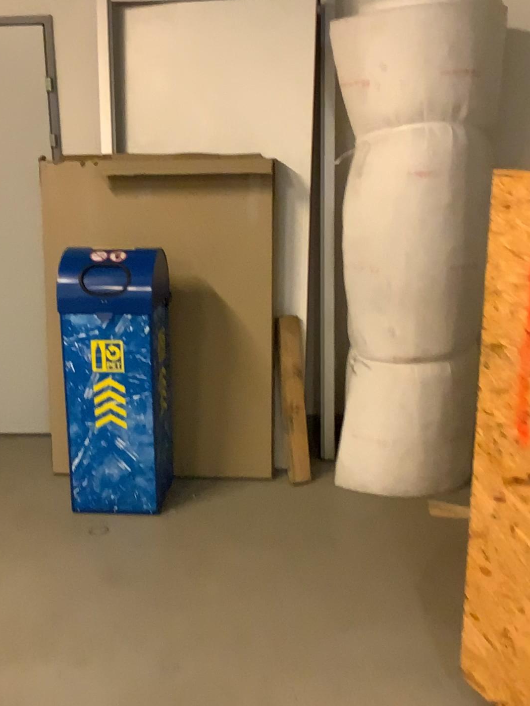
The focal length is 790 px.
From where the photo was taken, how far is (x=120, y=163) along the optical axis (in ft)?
11.0

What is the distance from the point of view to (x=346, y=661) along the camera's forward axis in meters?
2.35

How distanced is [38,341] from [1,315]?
0.74 feet

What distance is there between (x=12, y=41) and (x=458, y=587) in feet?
9.84

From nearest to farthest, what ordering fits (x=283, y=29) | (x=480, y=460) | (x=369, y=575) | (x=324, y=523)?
(x=480, y=460) < (x=369, y=575) < (x=324, y=523) < (x=283, y=29)

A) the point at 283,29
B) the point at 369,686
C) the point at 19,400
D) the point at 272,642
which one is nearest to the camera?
the point at 369,686

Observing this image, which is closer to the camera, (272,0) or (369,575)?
(369,575)

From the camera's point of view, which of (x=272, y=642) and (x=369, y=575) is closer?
(x=272, y=642)

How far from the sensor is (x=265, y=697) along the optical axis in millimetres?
2196

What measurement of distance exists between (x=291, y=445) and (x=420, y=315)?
0.83 m

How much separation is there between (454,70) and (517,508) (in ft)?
5.93

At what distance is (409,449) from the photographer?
11.1 ft

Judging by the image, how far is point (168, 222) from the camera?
3416 millimetres

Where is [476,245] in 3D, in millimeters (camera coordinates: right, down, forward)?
(868, -443, 3284)

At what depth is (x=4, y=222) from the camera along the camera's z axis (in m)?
3.80

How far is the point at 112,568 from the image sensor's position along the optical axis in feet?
9.35

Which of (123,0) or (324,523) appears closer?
(324,523)

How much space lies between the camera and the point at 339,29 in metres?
3.06

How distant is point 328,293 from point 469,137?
0.88 metres

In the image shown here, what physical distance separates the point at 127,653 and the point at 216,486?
3.91 feet

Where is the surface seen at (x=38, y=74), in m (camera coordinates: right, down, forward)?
(-1.05, -1.30, 3.62)

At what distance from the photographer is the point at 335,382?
352 cm

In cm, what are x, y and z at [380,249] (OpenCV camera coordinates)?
(46, -42, 322)
